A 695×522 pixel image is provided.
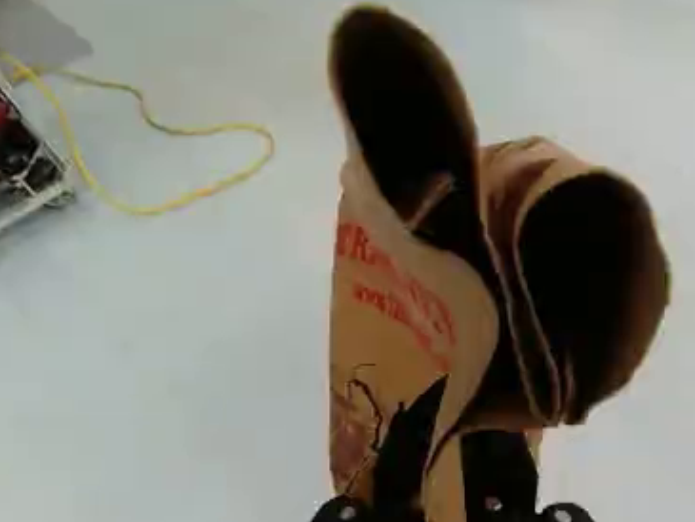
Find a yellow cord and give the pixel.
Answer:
[145, 208]

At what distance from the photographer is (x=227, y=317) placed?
111.7 cm

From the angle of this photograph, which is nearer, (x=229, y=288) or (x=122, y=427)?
(x=122, y=427)

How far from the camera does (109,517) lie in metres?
0.88

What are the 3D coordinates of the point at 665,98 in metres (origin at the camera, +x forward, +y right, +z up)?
(1.384, 1.038, 0.548)

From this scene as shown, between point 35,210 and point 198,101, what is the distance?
0.57 m

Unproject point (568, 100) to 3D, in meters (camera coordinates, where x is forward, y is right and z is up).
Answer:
(1.446, 0.719, 0.531)

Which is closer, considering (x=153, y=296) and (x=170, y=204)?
(x=153, y=296)

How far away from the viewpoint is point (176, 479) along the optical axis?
2.950ft

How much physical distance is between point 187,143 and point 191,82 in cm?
32.8

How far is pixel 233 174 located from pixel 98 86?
70.9 cm

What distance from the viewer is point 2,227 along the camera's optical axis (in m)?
1.34

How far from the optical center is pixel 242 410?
96.3 centimetres

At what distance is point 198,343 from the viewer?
1083 mm

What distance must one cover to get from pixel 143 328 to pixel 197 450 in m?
0.34

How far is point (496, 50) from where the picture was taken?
167.2 cm

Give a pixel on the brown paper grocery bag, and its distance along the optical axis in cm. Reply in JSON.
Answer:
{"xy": [379, 340], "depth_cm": 22.5}

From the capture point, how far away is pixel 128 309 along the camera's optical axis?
1179mm

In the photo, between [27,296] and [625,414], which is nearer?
[625,414]
